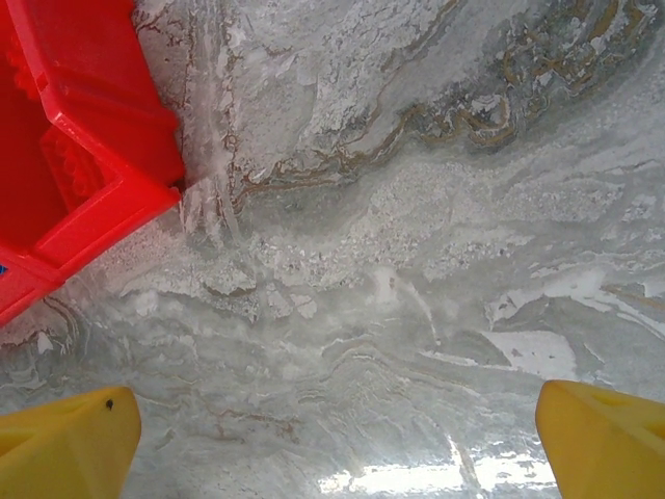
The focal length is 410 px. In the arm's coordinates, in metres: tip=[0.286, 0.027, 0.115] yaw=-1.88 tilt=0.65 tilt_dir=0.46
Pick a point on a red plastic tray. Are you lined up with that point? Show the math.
Red plastic tray: at (79, 68)
Going straight down, the gripper lands at: (441, 328)
Offset right in the image ~ -0.154 m
Offset up in the image ~ 0.128 m
Image right, in the arm's axes = (cos(yaw), sin(yaw)) = (cos(-1.88), sin(-1.88)) = (-0.304, -0.953)
Image up, in the arm's axes = (-sin(yaw), cos(yaw)) = (0.953, -0.304)
Move = offset right * image right + offset up * image up = -0.154 * (-0.304, -0.953) + 0.128 * (0.953, -0.304) = (0.169, 0.108) m
Target = tip + move = (0.286, 0.027) + (0.169, 0.108) = (0.455, 0.135) m
Length of the move = sqrt(0.169**2 + 0.108**2) = 0.201 m
Lined up (within 0.02 m)? 0.201 >= 0.02, so no
